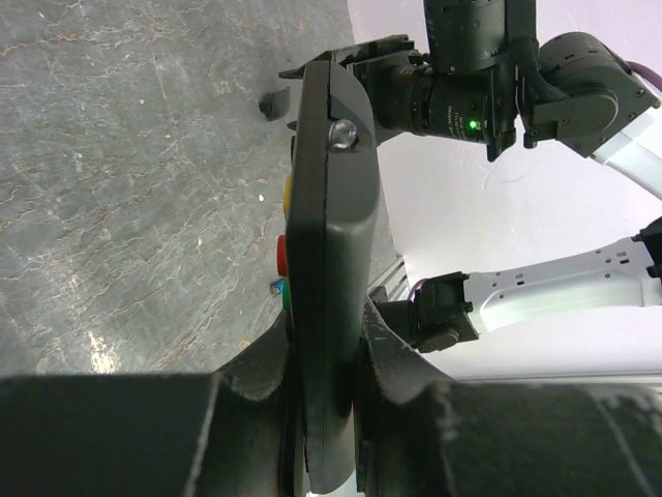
Q1. How far from the camera would you say the spot at [127, 256] is, in millimeters? Answer in JSON.
A1. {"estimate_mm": 227}

Q2. How far do you reckon the spot at [127, 256] is from the spot at [208, 346], in millimeters? Answer in JSON.
A2. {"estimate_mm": 85}

Q3. please estimate depth for the spot at [408, 165]
I need it in millimeters. Answer in JSON.
A3. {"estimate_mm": 805}

Q4. Along the viewing direction, how far away is the spot at [620, 298], in millimeters? Answer in JSON.
A4. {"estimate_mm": 433}

Q5. Seen from the camera, which is farther off, the spot at [208, 346] or the spot at [342, 36]? Answer in JSON.
A5. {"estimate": "spot at [342, 36]"}

Q6. Report the point-to-point distance between the spot at [620, 298] and the spot at [618, 66]. I need it in millimeters. Answer in JSON.
A6. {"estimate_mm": 263}

